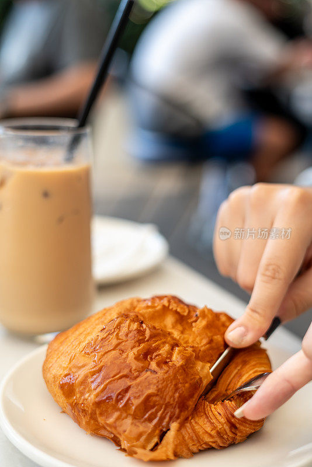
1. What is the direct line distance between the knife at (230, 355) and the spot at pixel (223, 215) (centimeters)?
11.5 centimeters
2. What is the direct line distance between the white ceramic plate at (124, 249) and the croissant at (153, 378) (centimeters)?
33.8 centimeters
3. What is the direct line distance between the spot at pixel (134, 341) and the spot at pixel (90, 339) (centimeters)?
3.1 centimeters
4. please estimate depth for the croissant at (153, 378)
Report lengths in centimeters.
43.5 centimeters
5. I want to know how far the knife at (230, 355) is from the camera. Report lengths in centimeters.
48.4 centimeters
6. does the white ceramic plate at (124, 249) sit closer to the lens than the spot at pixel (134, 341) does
nope
